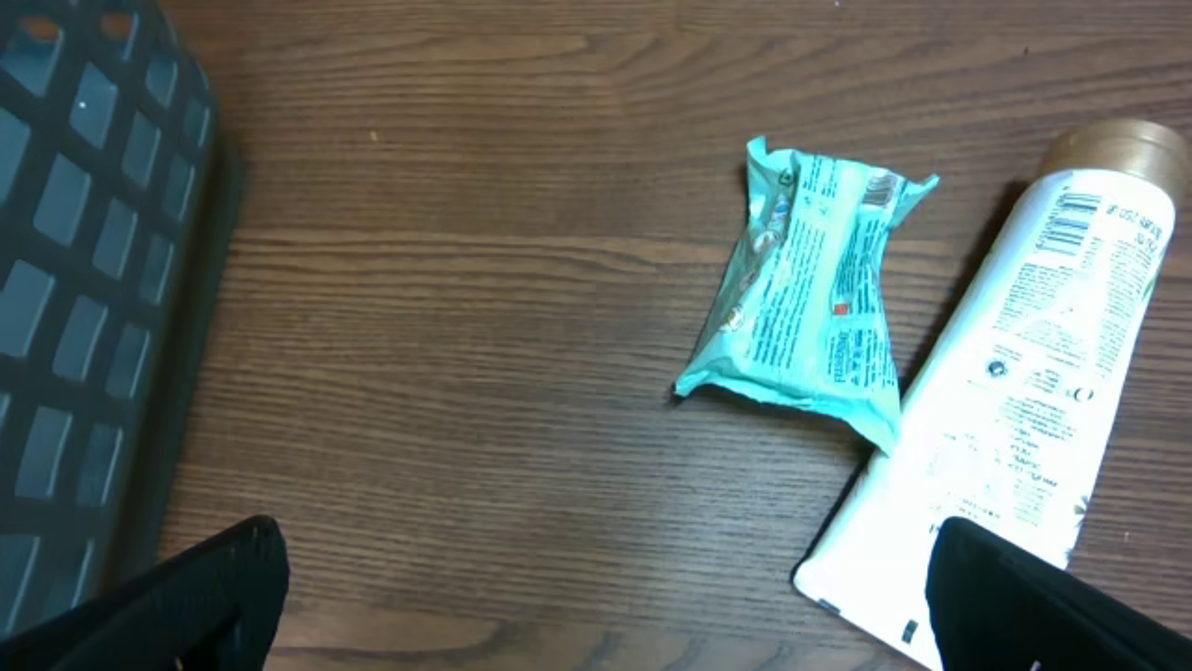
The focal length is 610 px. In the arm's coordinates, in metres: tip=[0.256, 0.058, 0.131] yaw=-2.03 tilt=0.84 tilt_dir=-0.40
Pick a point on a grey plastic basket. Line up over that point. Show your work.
Grey plastic basket: at (114, 245)
Spot straight below the gripper: (619, 568)
Gap right in the picture ≈ -0.167 m
Gap up in the picture ≈ 0.098 m
Picture right, in the arm's axes = (cos(yaw), sin(yaw)) = (cos(-2.03), sin(-2.03)) = (-0.443, -0.896)
Picture up, in the arm's axes = (-sin(yaw), cos(yaw)) = (0.896, -0.443)
Move = gap right * picture right + gap up * picture up = -0.167 * (-0.443, -0.896) + 0.098 * (0.896, -0.443) = (0.162, 0.106) m
New position = tip + move = (0.256, 0.058) + (0.162, 0.106) = (0.418, 0.164) m
Distance to move = sqrt(0.162^2 + 0.106^2) = 0.194 m
Lined up to begin with (within 0.02 m)? 0.194 >= 0.02, so no
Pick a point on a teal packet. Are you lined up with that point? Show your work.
Teal packet: at (792, 351)
Spot straight below the gripper: (619, 568)
Gap right in the picture ≈ 0.064 m
Gap up in the picture ≈ 0.074 m
Picture right, in the arm's axes = (cos(yaw), sin(yaw)) = (cos(-2.03), sin(-2.03)) = (-0.443, -0.896)
Picture up, in the arm's axes = (-sin(yaw), cos(yaw)) = (0.896, -0.443)
Move = gap right * picture right + gap up * picture up = 0.064 * (-0.443, -0.896) + 0.074 * (0.896, -0.443) = (0.038, -0.090) m
New position = tip + move = (0.256, 0.058) + (0.038, -0.090) = (0.294, -0.032) m
Distance to move = sqrt(0.038^2 + (-0.090)^2) = 0.098 m
Lined up (within 0.02 m)? 0.098 >= 0.02, so no
